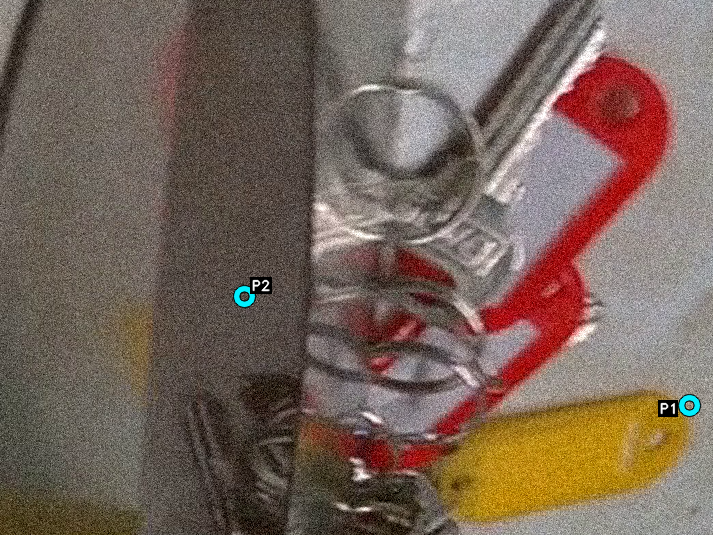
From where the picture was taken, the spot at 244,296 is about 0.162 m away.
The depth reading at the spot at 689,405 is 0.211 m.
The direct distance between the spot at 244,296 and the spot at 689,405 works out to 0.094 m.
